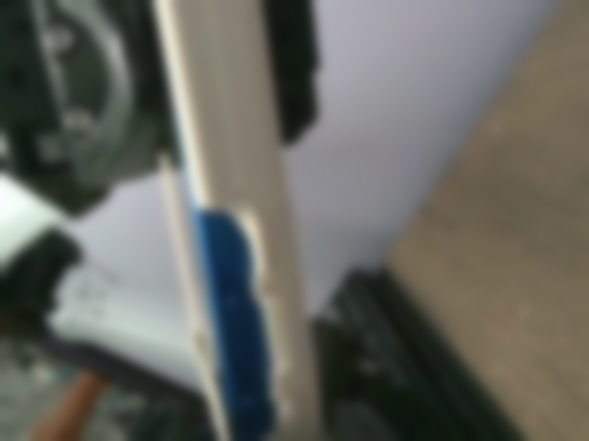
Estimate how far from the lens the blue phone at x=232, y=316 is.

78 millimetres

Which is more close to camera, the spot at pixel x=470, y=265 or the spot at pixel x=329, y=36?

the spot at pixel x=470, y=265

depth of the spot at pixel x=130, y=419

1517 millimetres

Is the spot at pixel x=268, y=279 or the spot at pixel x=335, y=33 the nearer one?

the spot at pixel x=268, y=279

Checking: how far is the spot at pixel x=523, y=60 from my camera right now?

707 millimetres

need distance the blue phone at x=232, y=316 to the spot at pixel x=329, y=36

714 millimetres

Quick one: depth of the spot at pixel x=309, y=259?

839 millimetres

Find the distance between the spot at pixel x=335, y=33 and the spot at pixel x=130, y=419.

1186 millimetres

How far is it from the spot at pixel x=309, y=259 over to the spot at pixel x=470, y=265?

288 millimetres

